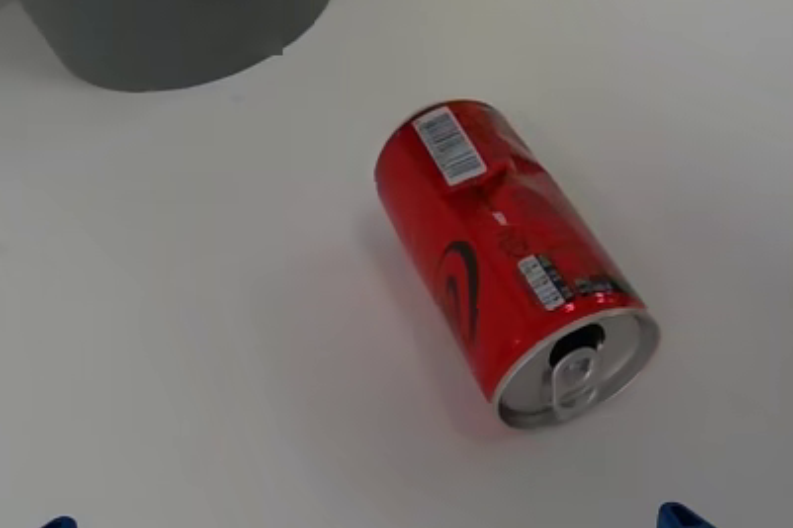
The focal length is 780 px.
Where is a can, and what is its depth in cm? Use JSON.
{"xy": [511, 260], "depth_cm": 22.0}
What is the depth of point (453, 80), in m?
0.351
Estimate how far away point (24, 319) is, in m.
0.302
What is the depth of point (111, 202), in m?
0.337
